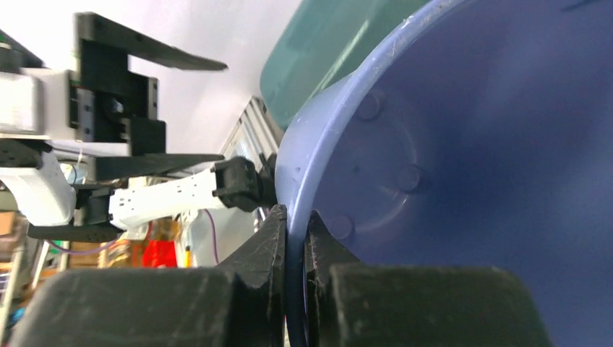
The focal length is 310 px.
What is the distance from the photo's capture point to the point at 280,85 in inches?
23.21

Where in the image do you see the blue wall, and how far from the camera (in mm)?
(470, 144), 190 mm

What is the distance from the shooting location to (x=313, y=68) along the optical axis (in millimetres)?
513

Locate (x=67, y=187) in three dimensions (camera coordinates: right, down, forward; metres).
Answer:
(-0.359, 0.015, 0.472)

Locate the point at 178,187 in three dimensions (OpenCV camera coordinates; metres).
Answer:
(-0.216, 0.018, 0.545)

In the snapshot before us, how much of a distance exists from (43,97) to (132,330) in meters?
0.307

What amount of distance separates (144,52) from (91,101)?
65mm

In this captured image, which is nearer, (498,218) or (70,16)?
(498,218)

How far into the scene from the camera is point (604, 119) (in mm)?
156

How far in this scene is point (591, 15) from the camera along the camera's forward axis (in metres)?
0.137

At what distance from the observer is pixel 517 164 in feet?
0.599

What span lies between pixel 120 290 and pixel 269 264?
5.0 cm

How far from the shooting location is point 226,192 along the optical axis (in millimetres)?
530

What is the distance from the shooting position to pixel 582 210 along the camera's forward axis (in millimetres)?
168

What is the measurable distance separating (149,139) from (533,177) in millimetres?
336

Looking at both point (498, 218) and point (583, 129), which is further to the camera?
point (498, 218)

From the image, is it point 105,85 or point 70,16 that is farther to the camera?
point 70,16

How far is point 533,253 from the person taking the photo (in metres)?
0.180
